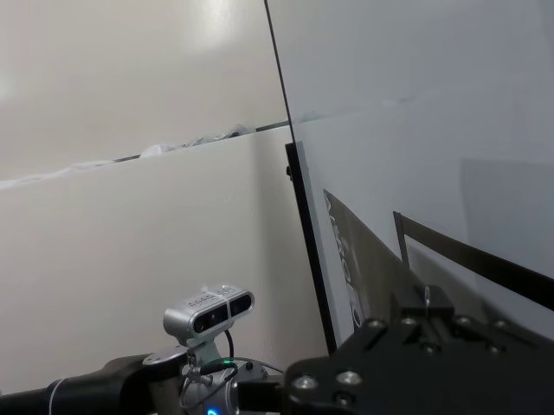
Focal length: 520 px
Prompt: From this vantage point, how far off is the surface at <32, 124>?
A: 11.8 centimetres
B: 25.7 centimetres
C: 55.8 centimetres
D: 121.4 centimetres
Response: D

Prompt: Say which is more distant from the camera: the surface at <321, 203> or the surface at <264, 175>.
A: the surface at <321, 203>
B: the surface at <264, 175>
Response: B

Prompt: How far does the surface at <250, 157> lie from the point of view of this shot?
A: 110.7 centimetres
B: 184.5 centimetres
Response: A

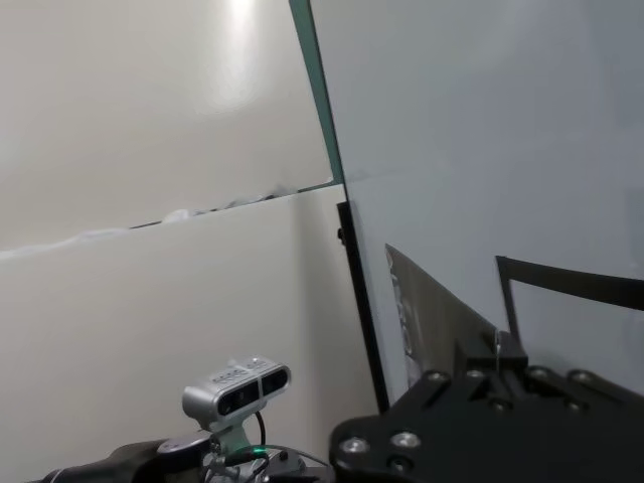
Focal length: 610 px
Prompt: From this vantage point, how far off is the surface at <43, 32>?
A: 120.9 centimetres
B: 201.8 centimetres
C: 562.3 centimetres
D: 336.8 centimetres
Response: A

Prompt: Say which is more distant from the camera: the surface at <261, 143> or the surface at <533, 150>.
A: the surface at <261, 143>
B: the surface at <533, 150>
Response: A

Prompt: How far does the surface at <104, 110> lie from the point of view of this shot?
A: 122.3 centimetres
B: 285.9 centimetres
C: 187.0 centimetres
D: 437.2 centimetres
Response: A

